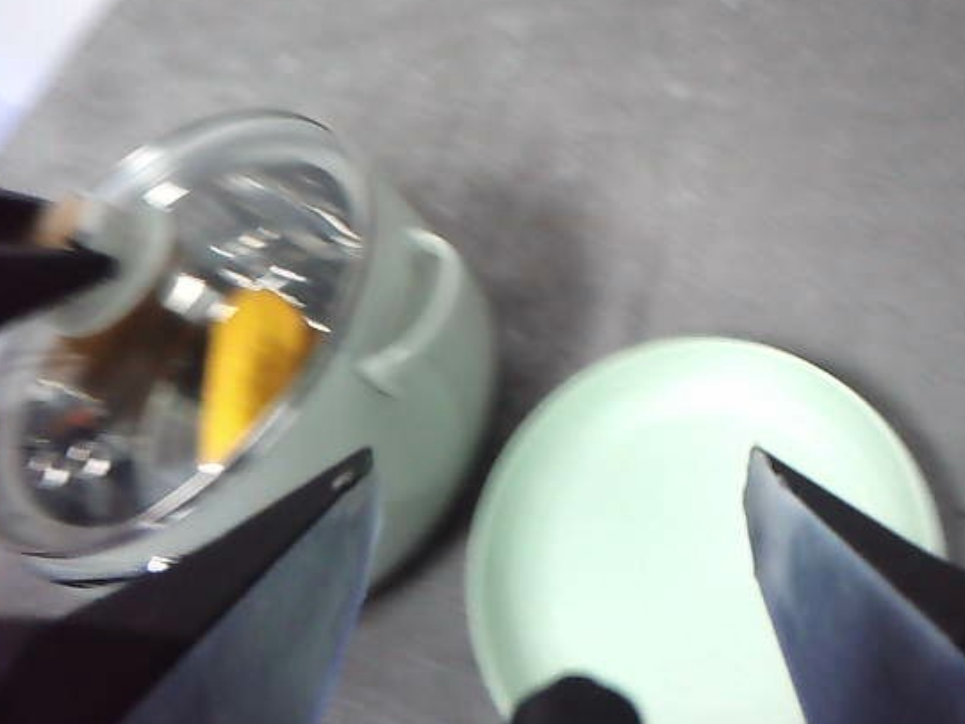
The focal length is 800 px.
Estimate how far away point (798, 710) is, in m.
0.307
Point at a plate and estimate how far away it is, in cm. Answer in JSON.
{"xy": [610, 575], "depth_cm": 36.5}
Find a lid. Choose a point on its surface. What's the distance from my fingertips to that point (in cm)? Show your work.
Where the fingertips would meet: pixel (563, 468), depth ≈ 13.4 cm
Lid: pixel (154, 378), depth ≈ 45.7 cm
Forward = object depth - fingertip depth = 45.7 - 13.4 = 32.3 cm
Right of the fingertips ≈ -23.1 cm
Down from the fingertips ≈ 1.1 cm
Total distance = sqrt(forward^2 + right^2 + down^2) = sqrt(32.3^2 + (-23.1)^2 + 1.1^2) = 39.7 cm
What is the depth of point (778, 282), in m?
0.418
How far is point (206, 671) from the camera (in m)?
0.077
